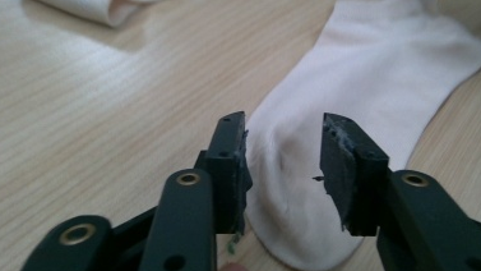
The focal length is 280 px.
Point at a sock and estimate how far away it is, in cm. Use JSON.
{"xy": [394, 54], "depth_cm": 16.5}
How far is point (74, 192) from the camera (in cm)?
11.4
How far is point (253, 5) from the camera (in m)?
0.193
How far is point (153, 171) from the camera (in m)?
0.121
